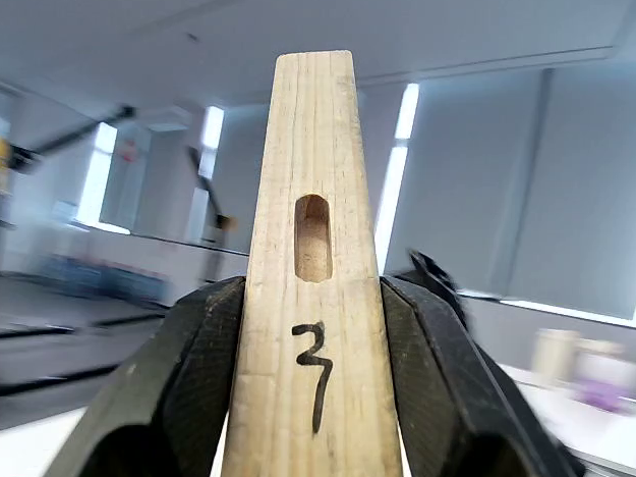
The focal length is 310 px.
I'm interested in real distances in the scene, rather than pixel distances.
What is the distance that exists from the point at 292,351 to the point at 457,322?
0.04m

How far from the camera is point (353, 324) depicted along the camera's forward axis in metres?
0.08

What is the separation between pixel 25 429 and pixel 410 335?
0.56 meters

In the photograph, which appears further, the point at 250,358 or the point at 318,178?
the point at 318,178

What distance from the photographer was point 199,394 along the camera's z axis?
59mm

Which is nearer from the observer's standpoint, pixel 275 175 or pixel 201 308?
pixel 201 308

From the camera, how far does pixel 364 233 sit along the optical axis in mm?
94

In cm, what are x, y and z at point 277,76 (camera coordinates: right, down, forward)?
(-1.7, -6.9, 13.8)

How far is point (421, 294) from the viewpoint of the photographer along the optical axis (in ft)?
0.26

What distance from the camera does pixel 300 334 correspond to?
0.08m

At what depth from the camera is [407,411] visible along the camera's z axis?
0.07 m

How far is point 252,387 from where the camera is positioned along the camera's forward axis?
0.07 m

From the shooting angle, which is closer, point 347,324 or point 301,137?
point 347,324

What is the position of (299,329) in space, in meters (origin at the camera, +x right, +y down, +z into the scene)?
(-0.005, 0.024, 0.078)

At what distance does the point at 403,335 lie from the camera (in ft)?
0.24
